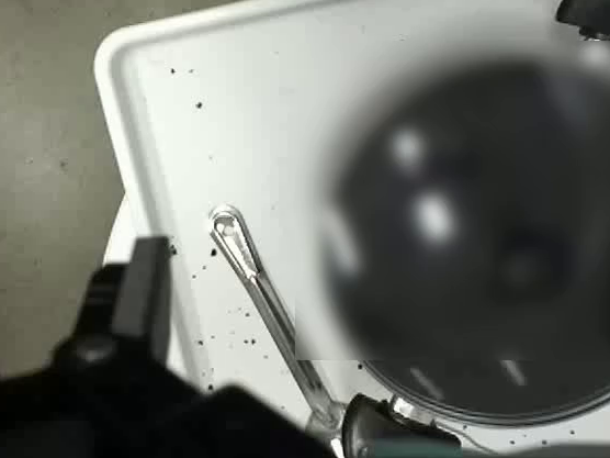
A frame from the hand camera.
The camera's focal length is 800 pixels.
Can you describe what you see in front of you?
A white tray with raised, rounded edges holds a large, dark, round piece of cookware and a long metal handle with a loop at its end. Small dark specks are scattered over the tray, and part of a dark gripper shows at the lower left.
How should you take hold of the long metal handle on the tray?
Close your fingers across its narrow shaft and grip it firmly so it doesn't twist.
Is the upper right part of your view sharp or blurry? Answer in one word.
Blurry
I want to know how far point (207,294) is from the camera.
676 mm.
